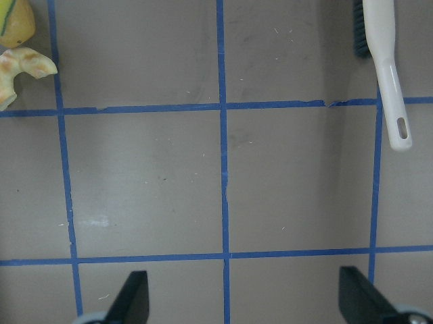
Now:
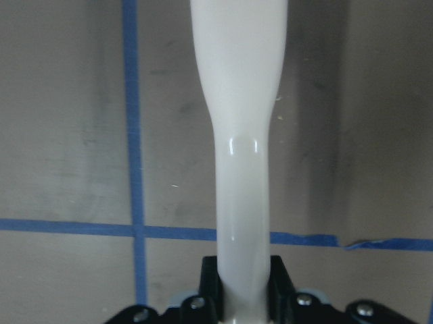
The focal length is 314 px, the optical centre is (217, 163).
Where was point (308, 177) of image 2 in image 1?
[307, 70]
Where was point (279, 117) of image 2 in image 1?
[291, 40]
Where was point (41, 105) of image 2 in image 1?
[174, 42]
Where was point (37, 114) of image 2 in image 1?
[172, 46]
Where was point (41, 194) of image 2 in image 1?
[172, 89]
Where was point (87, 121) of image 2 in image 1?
[197, 48]
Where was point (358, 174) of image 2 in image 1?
[330, 66]
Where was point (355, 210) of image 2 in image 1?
[331, 86]
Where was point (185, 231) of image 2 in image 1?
[247, 104]
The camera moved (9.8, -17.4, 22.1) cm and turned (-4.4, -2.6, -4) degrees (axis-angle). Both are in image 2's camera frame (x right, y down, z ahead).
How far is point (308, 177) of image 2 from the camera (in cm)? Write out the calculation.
Same point in image 1: (307, 70)
Lens distortion: small
With the camera's turn undone = (307, 70) rotated by (4.4, 2.6, 4) degrees = (333, 49)
Disparity in y = 49 - 177 = -128 px
Pixels from centre = 49 - 163 = -114 px
Depth = (focal length * move down - pixels from centre * move ahead) / disparity = (314 * (-17.4) - (-114) * 22.1) / (-128) = (-5463.6 - (-2519.4)) / (-128) = -2944.2 / (-128) = 23.0 cm
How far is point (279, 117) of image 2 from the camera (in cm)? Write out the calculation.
Same point in image 1: (291, 40)
Lens distortion: small
With the camera's turn undone = (291, 40) rotated by (4.4, 2.6, 4) degrees = (319, 16)
Disparity in y = 16 - 117 = -101 px
Pixels from centre = 16 - 163 = -147 px
Depth = (focal length * move down - pixels from centre * move ahead) / disparity = (314 * (-17.4) - (-147) * 22.1) / (-101) = (-5463.6 - (-3248.7)) / (-101) = -2214.9 / (-101) = 21.9 cm
